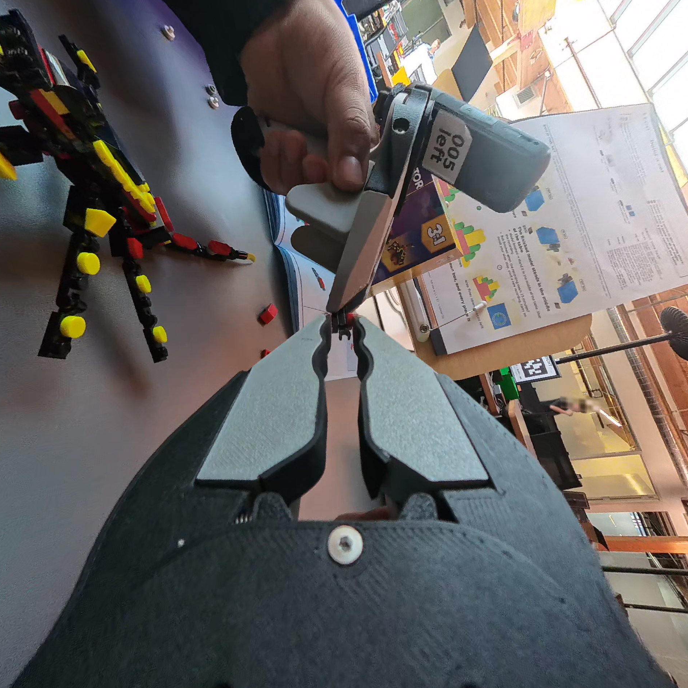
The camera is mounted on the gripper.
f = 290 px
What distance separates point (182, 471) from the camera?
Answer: ~6.5 cm.
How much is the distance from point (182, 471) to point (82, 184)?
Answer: ~11.9 cm.
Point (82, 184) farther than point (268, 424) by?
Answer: ~3.5 cm.
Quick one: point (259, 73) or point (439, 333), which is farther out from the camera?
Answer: Point (439, 333).
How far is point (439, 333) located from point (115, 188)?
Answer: ~34.7 cm.
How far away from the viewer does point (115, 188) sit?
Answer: ~12.5 cm.
